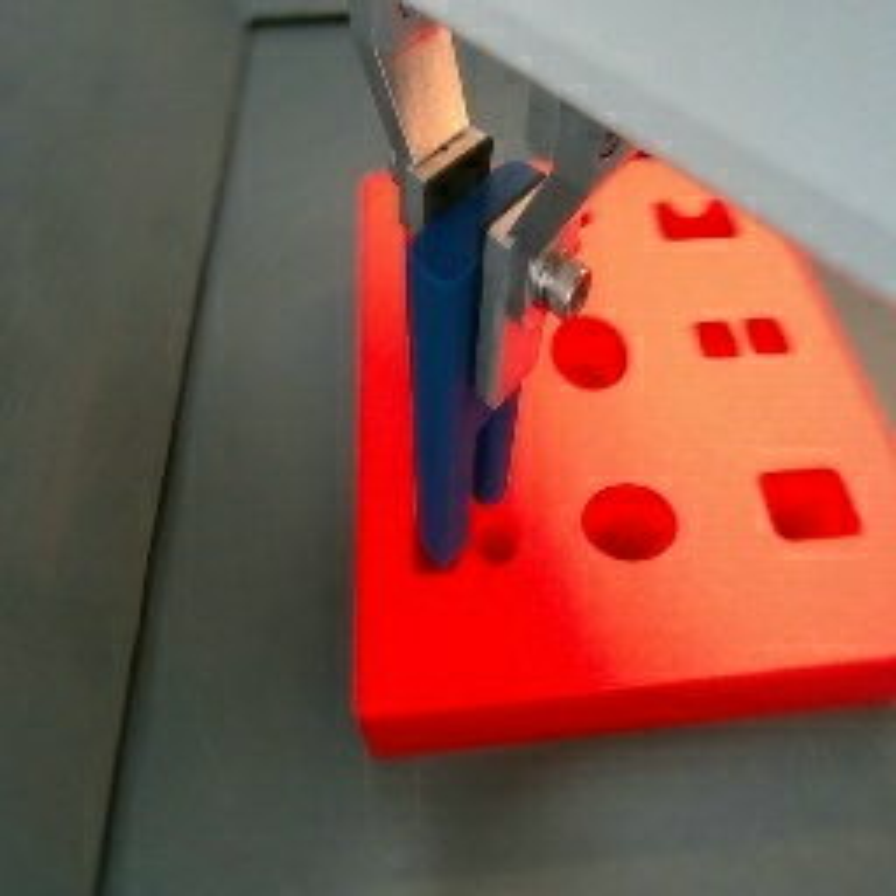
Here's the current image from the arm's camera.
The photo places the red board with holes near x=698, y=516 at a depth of 0.219 metres.
